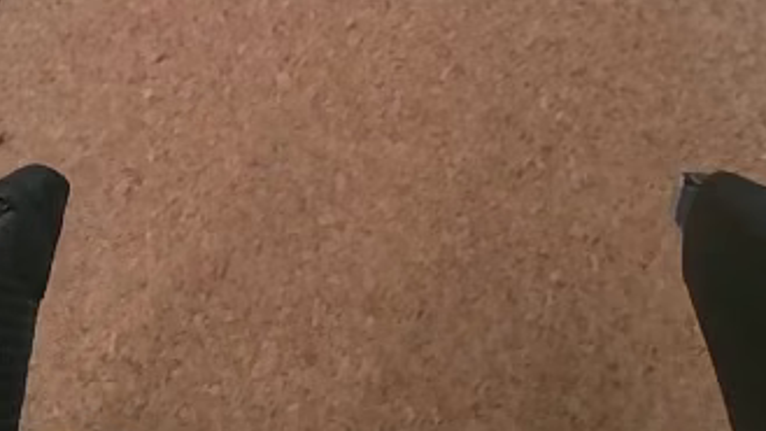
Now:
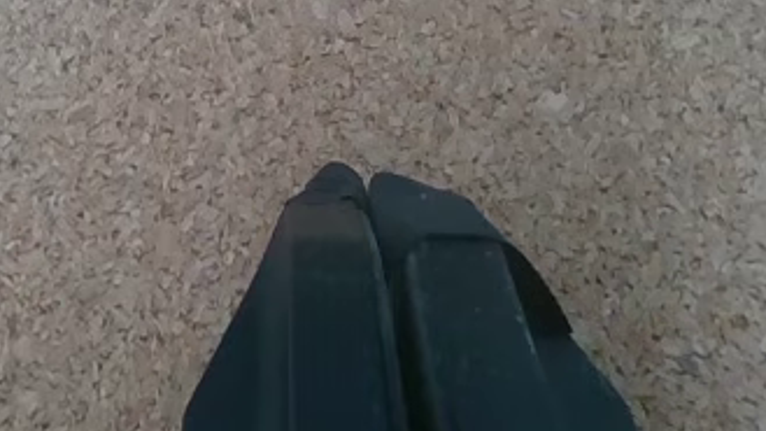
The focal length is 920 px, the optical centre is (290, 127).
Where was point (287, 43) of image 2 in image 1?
out of view
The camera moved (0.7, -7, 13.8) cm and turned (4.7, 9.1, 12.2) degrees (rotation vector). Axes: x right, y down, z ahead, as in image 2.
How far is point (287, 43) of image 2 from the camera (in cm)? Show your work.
In image 1: out of view, so can't triangulate
Depth ≈ 12.3 cm
